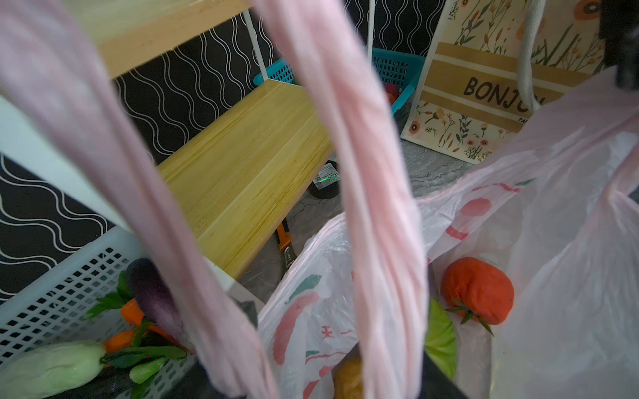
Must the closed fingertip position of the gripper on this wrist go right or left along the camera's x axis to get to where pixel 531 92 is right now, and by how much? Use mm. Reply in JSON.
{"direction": "right", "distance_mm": 305}

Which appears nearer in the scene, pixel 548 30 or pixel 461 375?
pixel 461 375

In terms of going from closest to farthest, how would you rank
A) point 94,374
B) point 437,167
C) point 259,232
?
point 259,232, point 94,374, point 437,167

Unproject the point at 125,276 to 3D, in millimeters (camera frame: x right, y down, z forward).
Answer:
(-273, 121, 323)

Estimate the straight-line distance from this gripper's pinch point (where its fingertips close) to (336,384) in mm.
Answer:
215

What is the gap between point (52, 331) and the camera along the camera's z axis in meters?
0.300

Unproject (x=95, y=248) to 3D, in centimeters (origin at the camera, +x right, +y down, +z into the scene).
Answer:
(-30.2, 8.1, 30.8)

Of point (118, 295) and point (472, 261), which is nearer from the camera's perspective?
point (472, 261)

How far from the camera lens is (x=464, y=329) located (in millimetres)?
293

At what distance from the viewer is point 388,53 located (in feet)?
1.799

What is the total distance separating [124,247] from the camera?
0.327 metres

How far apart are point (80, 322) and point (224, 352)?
422 mm

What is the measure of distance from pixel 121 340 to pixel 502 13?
26.24 inches

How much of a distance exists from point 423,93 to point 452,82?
5.2cm

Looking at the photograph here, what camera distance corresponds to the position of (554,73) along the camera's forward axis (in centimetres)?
31.5

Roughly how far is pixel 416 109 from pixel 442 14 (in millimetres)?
155

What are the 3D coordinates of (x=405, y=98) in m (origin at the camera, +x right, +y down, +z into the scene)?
(0.176, -0.158, 0.430)

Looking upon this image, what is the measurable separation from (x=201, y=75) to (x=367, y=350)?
523mm

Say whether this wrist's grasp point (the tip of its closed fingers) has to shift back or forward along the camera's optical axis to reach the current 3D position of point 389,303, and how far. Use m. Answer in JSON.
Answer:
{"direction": "back", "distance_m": 0.024}

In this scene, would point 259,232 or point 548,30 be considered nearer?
point 259,232

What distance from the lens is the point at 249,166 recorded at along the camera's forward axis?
0.282 m

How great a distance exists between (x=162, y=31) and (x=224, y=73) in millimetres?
450

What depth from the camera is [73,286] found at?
0.996 ft

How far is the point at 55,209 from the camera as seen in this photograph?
346 mm

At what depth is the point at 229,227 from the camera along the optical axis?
23.2 centimetres

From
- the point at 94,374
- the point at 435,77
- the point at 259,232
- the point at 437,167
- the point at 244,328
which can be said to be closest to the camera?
the point at 244,328

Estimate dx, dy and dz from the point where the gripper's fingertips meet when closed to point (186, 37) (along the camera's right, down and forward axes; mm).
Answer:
(-59, -116, 10)
